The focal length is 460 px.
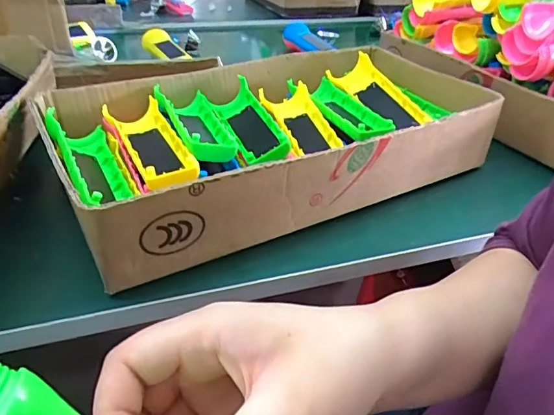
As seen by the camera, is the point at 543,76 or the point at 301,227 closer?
the point at 301,227

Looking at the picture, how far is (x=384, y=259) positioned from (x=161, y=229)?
0.18 metres

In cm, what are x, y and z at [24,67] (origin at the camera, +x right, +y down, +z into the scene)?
(-31.8, -17.6, 57.3)

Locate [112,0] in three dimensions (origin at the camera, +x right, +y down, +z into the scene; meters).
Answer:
(-0.470, -0.590, 1.300)

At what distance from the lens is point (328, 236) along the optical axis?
1.298 feet

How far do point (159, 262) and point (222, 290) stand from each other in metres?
0.05

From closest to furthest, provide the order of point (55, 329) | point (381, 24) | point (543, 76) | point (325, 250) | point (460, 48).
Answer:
point (55, 329)
point (325, 250)
point (543, 76)
point (460, 48)
point (381, 24)

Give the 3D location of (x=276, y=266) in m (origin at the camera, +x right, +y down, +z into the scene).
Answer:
(-0.001, 0.046, 0.358)

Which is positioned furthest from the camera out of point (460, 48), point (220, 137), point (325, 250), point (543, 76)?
point (460, 48)

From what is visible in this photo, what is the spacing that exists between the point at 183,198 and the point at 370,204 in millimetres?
195

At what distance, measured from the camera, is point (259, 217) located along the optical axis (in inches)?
14.03

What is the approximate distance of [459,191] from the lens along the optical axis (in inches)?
18.55

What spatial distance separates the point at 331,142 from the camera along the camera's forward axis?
0.44 metres

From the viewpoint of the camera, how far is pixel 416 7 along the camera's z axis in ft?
2.25

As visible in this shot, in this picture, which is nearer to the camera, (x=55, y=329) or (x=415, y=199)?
(x=55, y=329)

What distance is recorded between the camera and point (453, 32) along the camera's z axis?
0.63 metres

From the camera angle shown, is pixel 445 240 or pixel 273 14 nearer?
pixel 445 240

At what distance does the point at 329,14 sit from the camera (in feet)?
3.80

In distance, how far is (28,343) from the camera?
12.13 inches

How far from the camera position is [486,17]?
0.62 metres

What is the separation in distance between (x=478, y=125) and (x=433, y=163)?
0.06 metres

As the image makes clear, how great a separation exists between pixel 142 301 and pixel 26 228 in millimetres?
146

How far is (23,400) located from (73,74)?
0.54m
